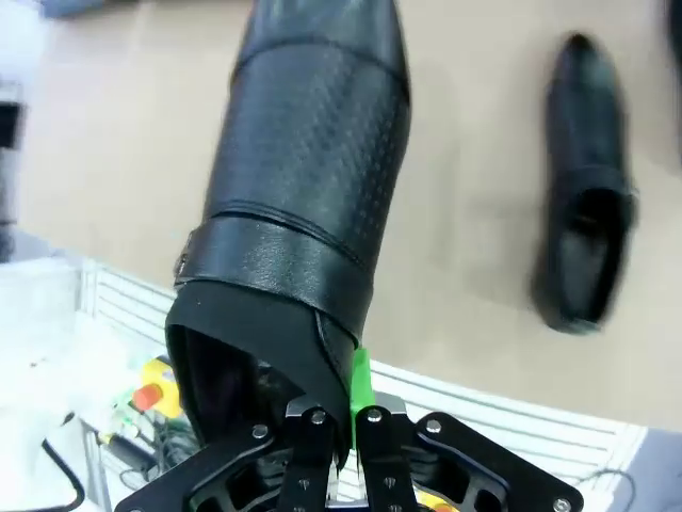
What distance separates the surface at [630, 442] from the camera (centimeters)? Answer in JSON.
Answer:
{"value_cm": 43.5}
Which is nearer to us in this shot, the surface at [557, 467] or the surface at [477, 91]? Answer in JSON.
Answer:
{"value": "surface at [477, 91]"}
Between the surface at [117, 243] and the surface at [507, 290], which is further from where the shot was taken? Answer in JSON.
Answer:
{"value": "surface at [117, 243]"}
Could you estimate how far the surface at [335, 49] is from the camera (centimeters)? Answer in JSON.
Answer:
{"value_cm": 13.6}
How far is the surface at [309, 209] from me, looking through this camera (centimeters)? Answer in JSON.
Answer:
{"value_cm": 11.7}
